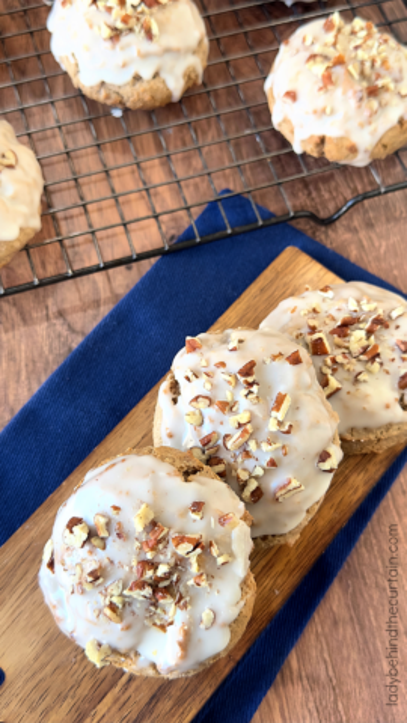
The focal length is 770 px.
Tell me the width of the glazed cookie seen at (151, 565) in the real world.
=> 73 millimeters.
